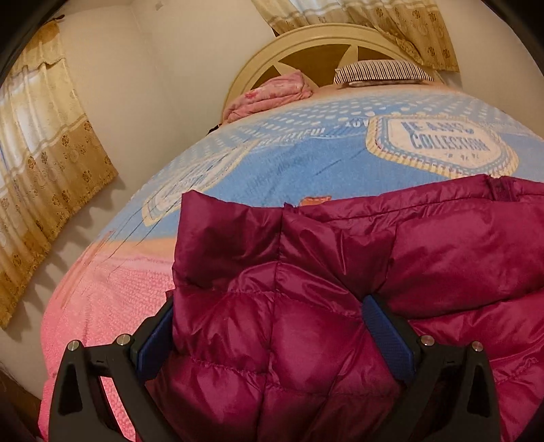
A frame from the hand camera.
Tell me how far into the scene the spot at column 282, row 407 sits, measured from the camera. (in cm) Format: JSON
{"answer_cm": 6.6}
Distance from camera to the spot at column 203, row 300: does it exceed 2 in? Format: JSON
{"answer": true}
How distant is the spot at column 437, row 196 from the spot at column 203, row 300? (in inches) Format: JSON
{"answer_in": 5.5}
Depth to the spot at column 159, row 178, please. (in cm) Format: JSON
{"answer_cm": 69.3}
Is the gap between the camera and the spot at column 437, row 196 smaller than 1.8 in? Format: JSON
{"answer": false}
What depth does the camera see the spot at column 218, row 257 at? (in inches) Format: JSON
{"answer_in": 4.3}
